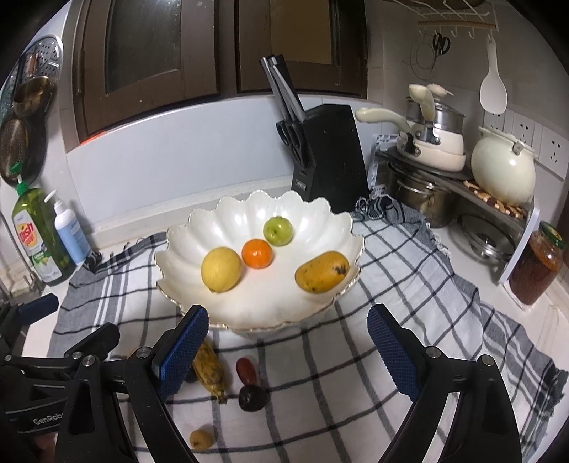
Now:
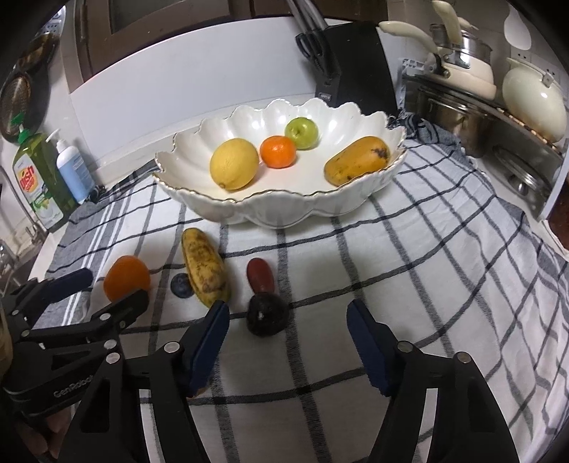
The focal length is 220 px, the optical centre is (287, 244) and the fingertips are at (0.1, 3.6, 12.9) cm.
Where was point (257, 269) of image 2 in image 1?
[244, 367]
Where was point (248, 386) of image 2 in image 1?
[241, 441]
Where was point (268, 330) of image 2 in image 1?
[253, 408]
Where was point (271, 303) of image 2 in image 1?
[255, 392]
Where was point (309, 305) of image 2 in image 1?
[281, 390]
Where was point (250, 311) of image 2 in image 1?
[240, 395]
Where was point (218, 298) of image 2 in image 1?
[219, 388]
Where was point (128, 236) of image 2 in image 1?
[132, 318]
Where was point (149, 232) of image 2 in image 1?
[151, 319]
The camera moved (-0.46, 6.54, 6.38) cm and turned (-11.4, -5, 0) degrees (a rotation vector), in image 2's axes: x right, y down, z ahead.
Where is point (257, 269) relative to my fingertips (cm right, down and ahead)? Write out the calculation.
Same point in image 1: (244, 367)
Lens distortion: too large to triangulate
Depth ≈ 15.7 cm
Right of the camera = (x - centre x) · depth / focal length = (257 - 287) · 15.7 / 220 = -2.1 cm
Down from the camera = (y - centre y) · depth / focal length = (269 - 244) · 15.7 / 220 = 1.8 cm
From the fingertips = (right, down, depth) - fingertips = (-2.1, 1.8, 15.7) - (0.1, 3.6, 12.9) = (-2.2, -1.8, 2.8) cm
If I closed now, would that point be between the fingertips? no
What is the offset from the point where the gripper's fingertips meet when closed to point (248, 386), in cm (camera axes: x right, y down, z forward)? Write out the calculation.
Same point in image 1: (241, 441)
Lens distortion: too large to triangulate
Depth ≈ 11.5 cm
Right of the camera ≈ -2.4 cm
Down from the camera ≈ 8.8 cm
From the fingertips = (right, down, depth) - fingertips = (-2.4, 8.8, 11.5) - (0.1, 3.6, 12.9) = (-2.5, 5.2, -1.4) cm
If I closed now, would that point be between the fingertips? no
